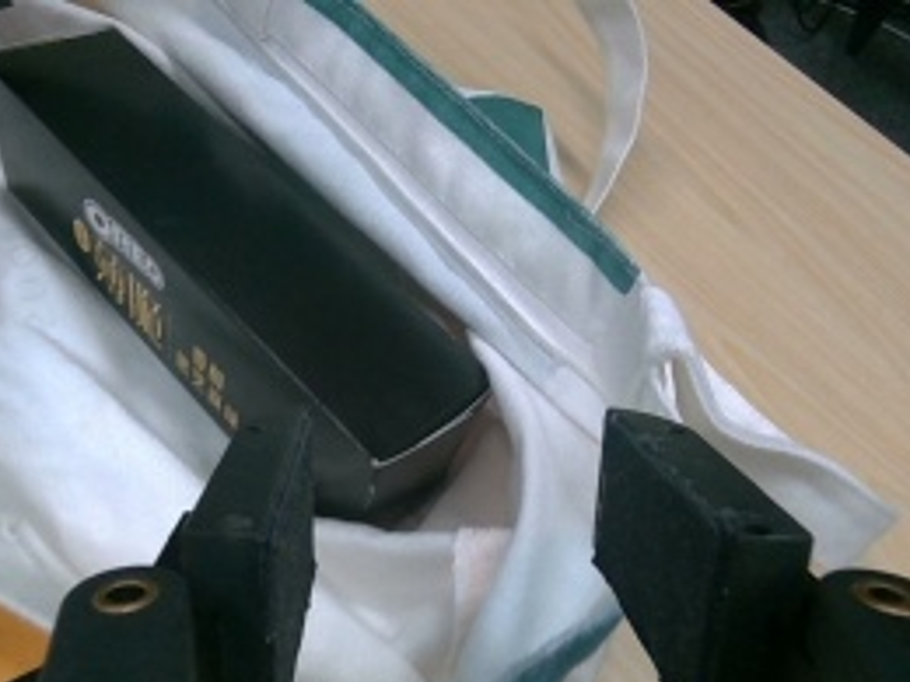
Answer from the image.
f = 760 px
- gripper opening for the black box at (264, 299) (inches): 3
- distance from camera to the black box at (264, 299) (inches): 8
